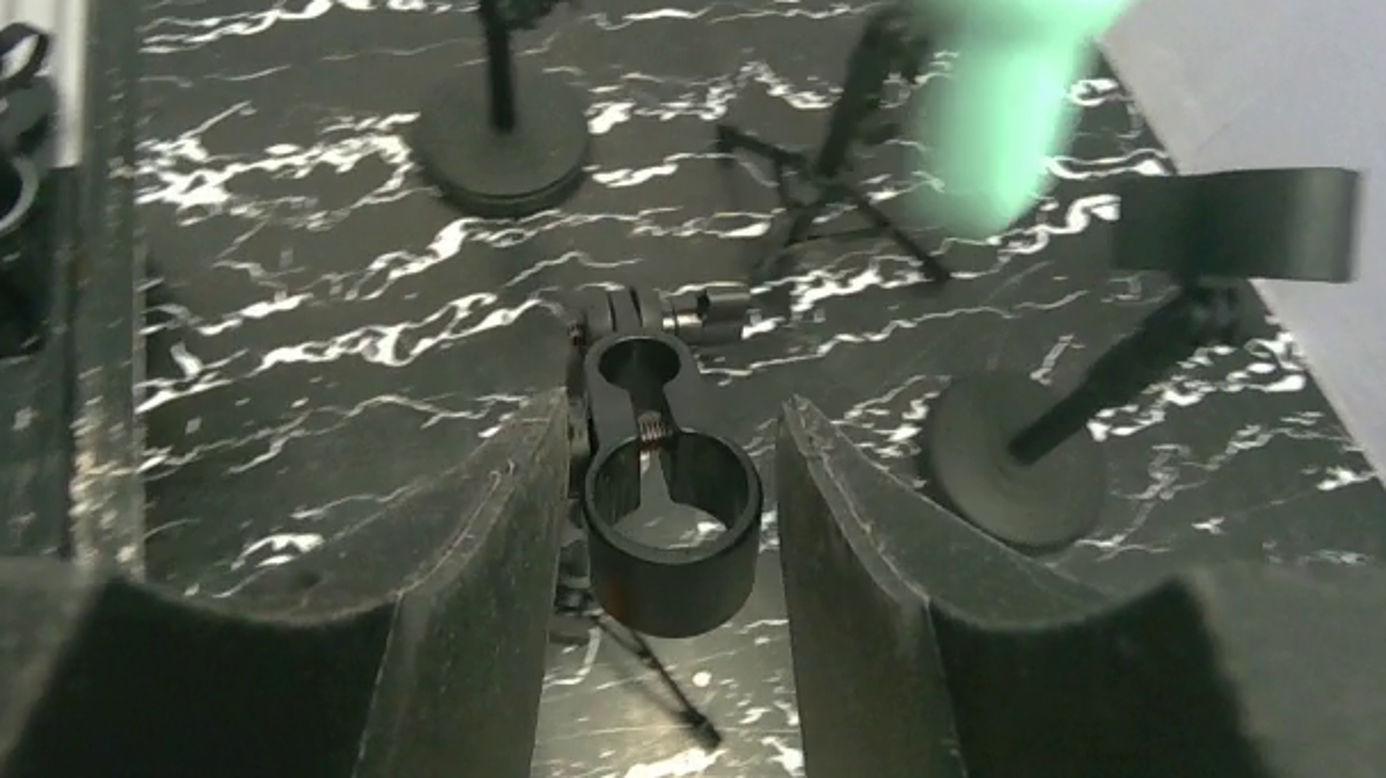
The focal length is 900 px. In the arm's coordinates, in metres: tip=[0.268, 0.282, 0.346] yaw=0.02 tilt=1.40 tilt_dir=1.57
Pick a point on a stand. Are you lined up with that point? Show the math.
Stand: at (499, 163)
Spot straight below the gripper: (590, 691)
Offset right in the picture ≈ -0.072 m
Offset up in the picture ≈ 0.302 m
Picture right, in the arm's axes = (cos(yaw), sin(yaw)) = (cos(0.02), sin(0.02)) = (1.000, 0.020)
Picture up, in the arm's axes = (-sin(yaw), cos(yaw)) = (-0.020, 1.000)
Move = offset right × picture right + offset up × picture up = -0.072 × (1.000, 0.020) + 0.302 × (-0.020, 1.000) = (-0.078, 0.301) m
Goal = tip + move = (0.268, 0.282) + (-0.078, 0.301) = (0.190, 0.583) m
Distance to move = √((-0.078)² + 0.301²) = 0.311 m
Lined up (within 0.02 m)? 0.311 ≥ 0.02, so no
